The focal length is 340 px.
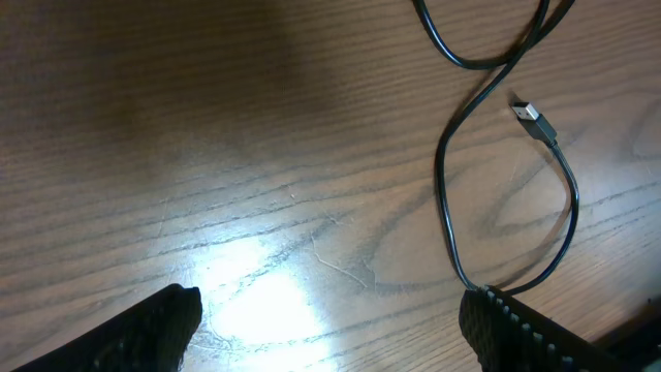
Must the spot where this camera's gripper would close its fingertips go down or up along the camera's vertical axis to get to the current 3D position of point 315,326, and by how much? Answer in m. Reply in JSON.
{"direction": "down", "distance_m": 0.049}

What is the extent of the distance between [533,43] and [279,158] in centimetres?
17.9

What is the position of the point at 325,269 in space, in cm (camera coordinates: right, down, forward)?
(-0.4, 4.8, 19.5)

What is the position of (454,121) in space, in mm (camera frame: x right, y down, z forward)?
(75, -40, 205)

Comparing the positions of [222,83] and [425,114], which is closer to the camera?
[222,83]

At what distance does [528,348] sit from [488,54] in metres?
0.185

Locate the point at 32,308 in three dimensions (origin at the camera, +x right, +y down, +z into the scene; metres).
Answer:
(-0.136, 0.055, 0.150)

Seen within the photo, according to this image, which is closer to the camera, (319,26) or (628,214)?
(319,26)

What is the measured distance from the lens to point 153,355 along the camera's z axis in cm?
8.0

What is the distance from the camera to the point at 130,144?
0.151 metres

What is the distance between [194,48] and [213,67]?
0.44 inches

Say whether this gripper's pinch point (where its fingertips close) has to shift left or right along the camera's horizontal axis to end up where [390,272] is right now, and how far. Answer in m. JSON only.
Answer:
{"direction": "right", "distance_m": 0.037}

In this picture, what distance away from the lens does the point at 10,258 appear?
14.4 centimetres

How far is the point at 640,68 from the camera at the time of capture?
0.251 m

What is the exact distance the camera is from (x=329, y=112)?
179 millimetres

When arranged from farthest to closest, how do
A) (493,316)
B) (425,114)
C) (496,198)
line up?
1. (496,198)
2. (425,114)
3. (493,316)

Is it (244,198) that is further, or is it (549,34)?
(549,34)

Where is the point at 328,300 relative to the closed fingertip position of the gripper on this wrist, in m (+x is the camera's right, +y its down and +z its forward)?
(-0.001, 0.034, 0.104)

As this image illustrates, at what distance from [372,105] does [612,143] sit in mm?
207

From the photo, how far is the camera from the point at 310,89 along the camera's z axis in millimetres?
174

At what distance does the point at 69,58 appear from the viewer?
139 millimetres

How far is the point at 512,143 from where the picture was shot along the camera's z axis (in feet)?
0.734

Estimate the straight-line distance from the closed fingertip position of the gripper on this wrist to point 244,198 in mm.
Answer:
93

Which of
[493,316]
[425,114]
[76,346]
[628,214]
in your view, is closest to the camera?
[76,346]

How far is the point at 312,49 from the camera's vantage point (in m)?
0.170

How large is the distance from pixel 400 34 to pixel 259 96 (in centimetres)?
8.5

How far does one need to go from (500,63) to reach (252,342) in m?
0.223
